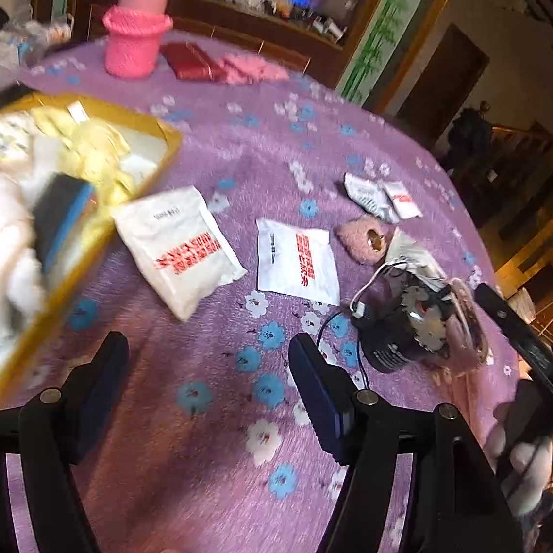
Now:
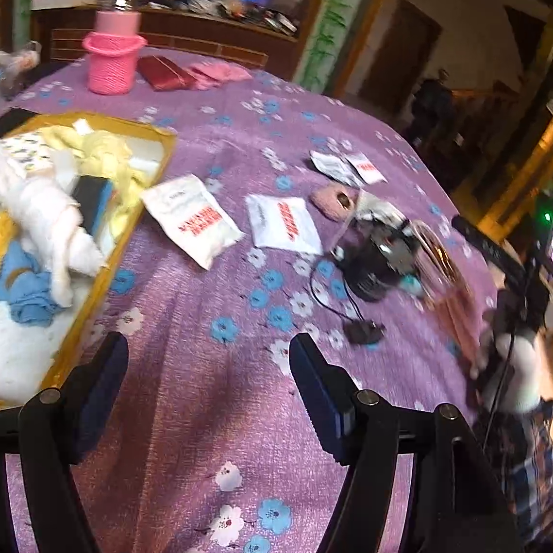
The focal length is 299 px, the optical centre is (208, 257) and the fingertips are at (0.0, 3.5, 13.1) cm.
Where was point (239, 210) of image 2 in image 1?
[247, 238]
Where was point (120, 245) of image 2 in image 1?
[82, 270]
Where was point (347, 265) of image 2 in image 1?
[367, 326]
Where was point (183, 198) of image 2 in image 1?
[173, 219]
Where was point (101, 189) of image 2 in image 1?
[75, 194]
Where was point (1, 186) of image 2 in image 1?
out of view
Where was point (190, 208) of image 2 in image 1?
[179, 233]
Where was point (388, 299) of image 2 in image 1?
[404, 370]
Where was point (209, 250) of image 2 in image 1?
[194, 292]
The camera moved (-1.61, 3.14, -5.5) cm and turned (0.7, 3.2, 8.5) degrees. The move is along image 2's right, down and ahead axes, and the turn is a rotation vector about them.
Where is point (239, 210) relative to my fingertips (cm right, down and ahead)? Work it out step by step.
Same point in image 1: (247, 238)
Lens distortion: small
Without the rotation = (247, 238) rotated by (-0.7, -3.2, -8.5) degrees = (227, 237)
Parallax in y = 237 - 210 = 27 px
Pixels from centre = 237 - 257 = -20 px
Depth = (focal length × move down - pixels from centre × move ahead) / parallax = (299 × 3.14 - (-20) × (-5.5)) / 27 = (938.86 - 110) / 27 = 828.86 / 27 = 30.7 cm
Right of the camera = (x - centre x) × depth / focal length = (239 - 208) × 30.7 / 299 = 3.2 cm
Down from the camera = (y - centre y) × depth / focal length = (210 - 257) × 30.7 / 299 = -4.8 cm
Offset = (right, down, depth) - fingertips = (3.2, -4.8, 30.7) - (0.0, 3.5, 13.1) = (3.2, -8.3, 17.6) cm
Would the fingertips close on that exact spot? no
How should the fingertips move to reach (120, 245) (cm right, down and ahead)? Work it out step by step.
Same point in image 1: (82, 270)
Lens distortion: too large to triangulate
Depth ≈ 18.5 cm
Right of the camera ≈ -5.6 cm
Down from the camera ≈ -0.8 cm
Offset = (right, down, depth) - fingertips = (-5.6, -0.8, 18.5) - (0.0, 3.5, 13.1) = (-5.6, -4.3, 5.4) cm
Would the fingertips close on that exact spot? no
